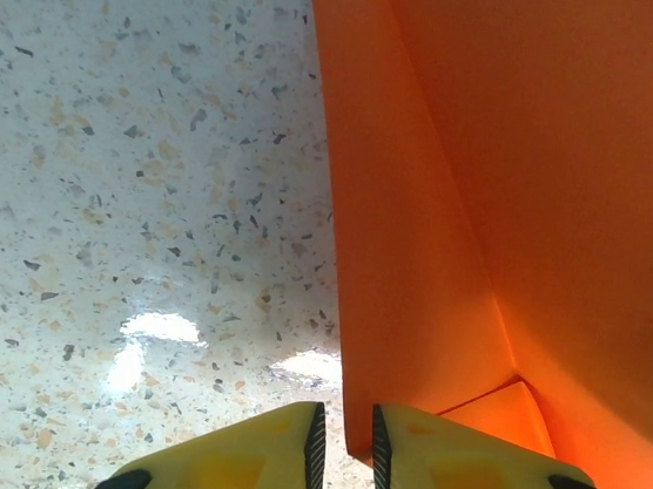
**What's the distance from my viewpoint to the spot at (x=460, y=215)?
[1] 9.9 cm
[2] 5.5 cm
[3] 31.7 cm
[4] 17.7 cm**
1

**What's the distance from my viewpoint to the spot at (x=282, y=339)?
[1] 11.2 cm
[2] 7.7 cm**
1

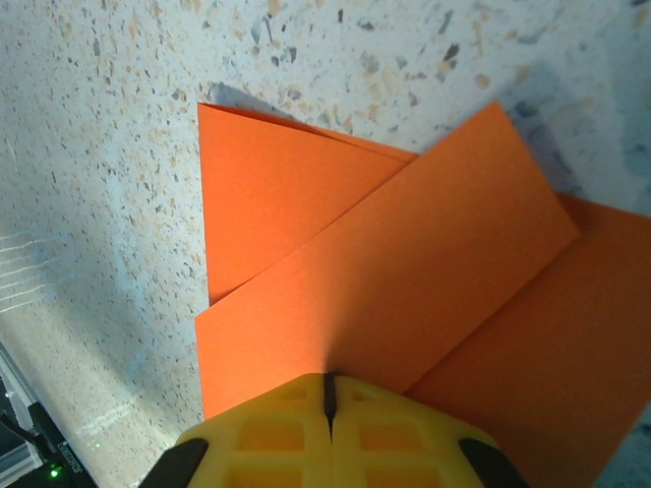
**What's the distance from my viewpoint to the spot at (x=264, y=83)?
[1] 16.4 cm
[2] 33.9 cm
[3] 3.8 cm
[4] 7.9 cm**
4

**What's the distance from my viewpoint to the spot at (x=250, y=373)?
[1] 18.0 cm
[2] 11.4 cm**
2

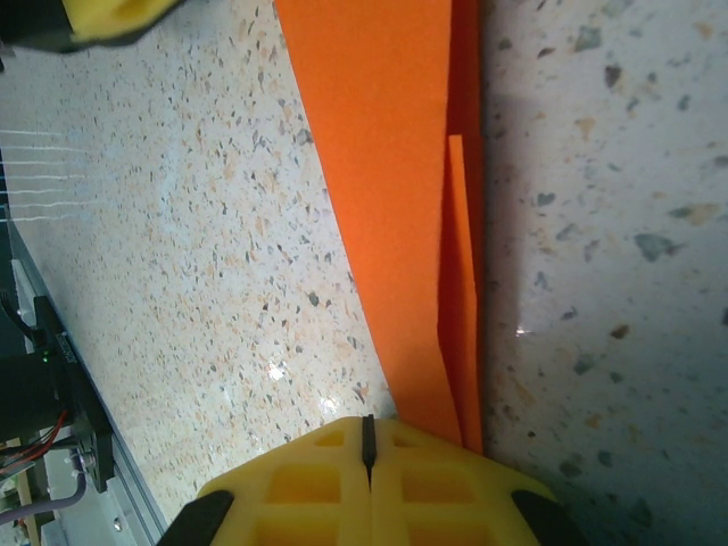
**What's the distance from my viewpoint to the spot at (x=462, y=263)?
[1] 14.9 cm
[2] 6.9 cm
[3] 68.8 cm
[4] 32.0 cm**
2

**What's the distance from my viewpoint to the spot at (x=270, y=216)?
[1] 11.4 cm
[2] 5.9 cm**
1

